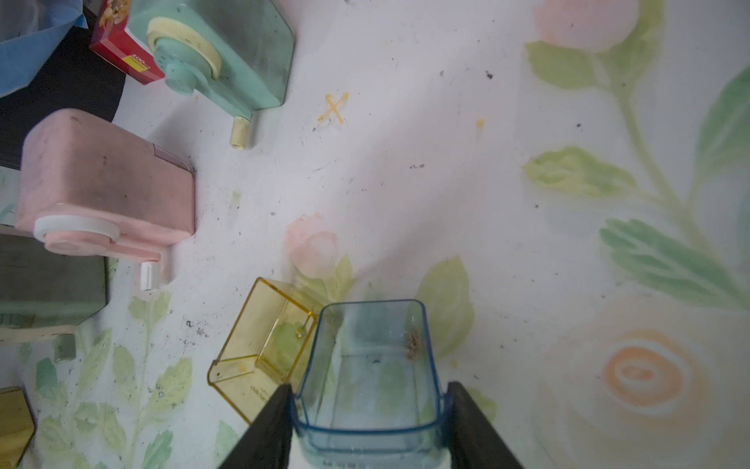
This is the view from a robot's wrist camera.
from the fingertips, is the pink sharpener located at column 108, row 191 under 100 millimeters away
No.
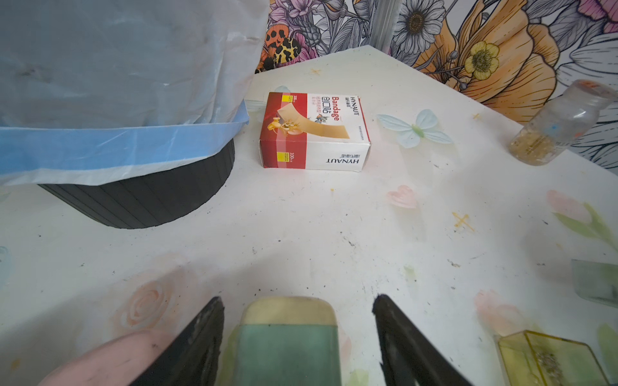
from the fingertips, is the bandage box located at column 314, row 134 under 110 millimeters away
No.
